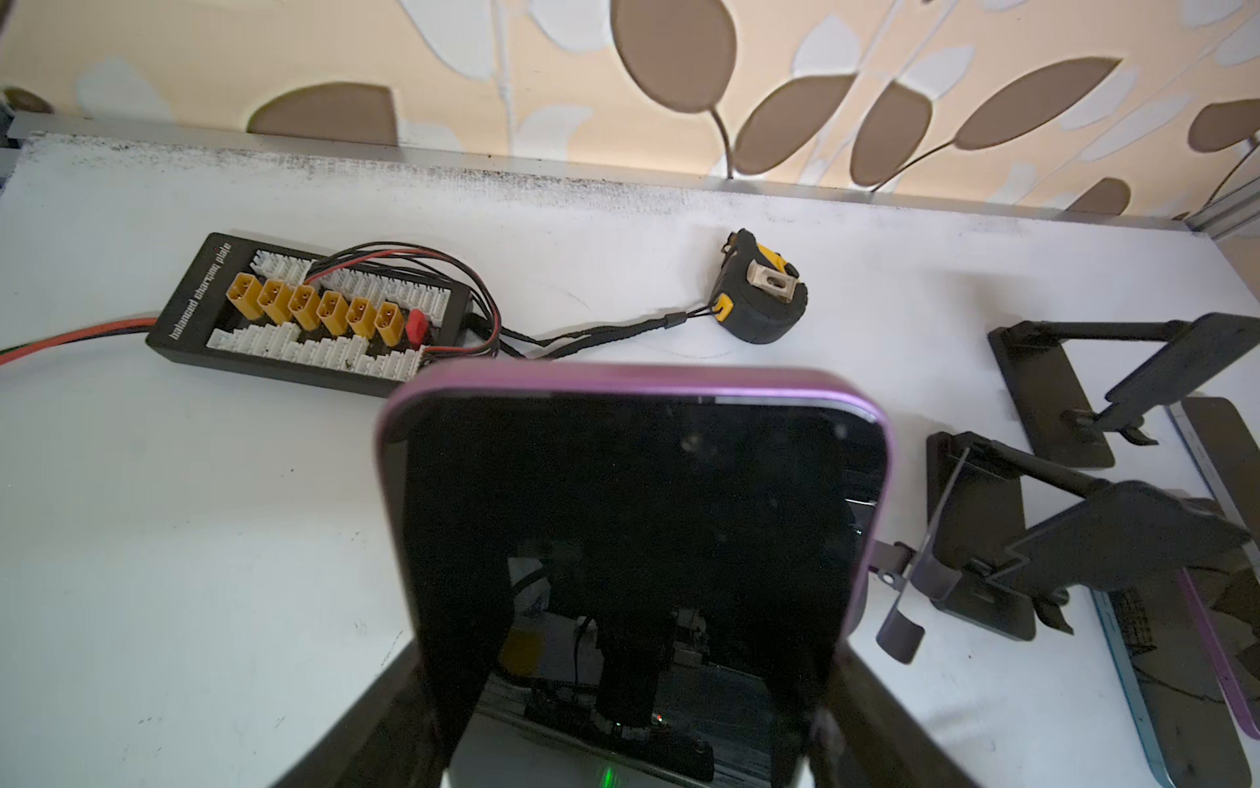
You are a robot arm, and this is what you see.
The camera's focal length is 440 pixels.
**relative to the connector board located at x=243, y=318, is the tape measure left or right in the picture?**
Right

**Is the tape measure less than 4 inches in width? Yes or no?**
Yes

